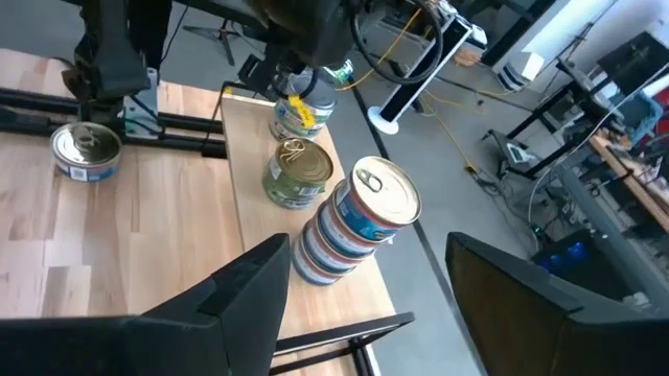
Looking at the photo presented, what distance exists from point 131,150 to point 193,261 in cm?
23.1

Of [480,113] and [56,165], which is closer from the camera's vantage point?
[56,165]

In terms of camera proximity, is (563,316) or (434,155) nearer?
(563,316)

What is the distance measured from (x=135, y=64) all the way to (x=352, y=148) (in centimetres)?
194.4

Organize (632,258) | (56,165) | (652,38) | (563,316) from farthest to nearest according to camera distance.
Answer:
(652,38)
(632,258)
(56,165)
(563,316)

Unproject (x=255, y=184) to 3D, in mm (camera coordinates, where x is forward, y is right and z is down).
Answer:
(485, -123, -5)

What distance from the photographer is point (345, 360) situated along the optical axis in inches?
21.67

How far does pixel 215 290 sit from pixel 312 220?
34.2 centimetres

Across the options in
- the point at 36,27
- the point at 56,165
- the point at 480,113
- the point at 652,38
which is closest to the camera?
the point at 56,165

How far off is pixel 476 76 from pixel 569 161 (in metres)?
2.405

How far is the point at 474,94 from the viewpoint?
4.267m

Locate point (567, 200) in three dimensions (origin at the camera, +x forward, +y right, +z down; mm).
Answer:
(2842, 1911, 103)

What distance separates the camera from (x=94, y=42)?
17.25 inches

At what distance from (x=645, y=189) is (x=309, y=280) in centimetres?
276.9

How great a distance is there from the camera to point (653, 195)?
224.3cm

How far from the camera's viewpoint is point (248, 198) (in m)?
0.464

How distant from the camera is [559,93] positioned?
3253mm

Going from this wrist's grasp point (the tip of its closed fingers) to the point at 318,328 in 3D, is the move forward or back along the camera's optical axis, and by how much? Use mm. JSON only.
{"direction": "forward", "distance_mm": 294}

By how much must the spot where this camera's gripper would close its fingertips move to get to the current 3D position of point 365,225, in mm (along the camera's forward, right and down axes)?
(232, 14, 19)

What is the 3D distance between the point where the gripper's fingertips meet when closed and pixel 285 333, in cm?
31.8

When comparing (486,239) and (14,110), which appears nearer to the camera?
(14,110)

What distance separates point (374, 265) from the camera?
1.656ft

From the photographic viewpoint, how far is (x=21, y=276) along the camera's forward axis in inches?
16.10

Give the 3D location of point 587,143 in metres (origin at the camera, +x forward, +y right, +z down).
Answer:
(2.678, 1.970, -0.354)

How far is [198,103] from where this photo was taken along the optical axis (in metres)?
0.716

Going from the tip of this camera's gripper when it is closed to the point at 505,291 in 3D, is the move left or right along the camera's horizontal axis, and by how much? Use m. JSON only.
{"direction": "right", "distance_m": 0.025}

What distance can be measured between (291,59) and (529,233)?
3.060 meters
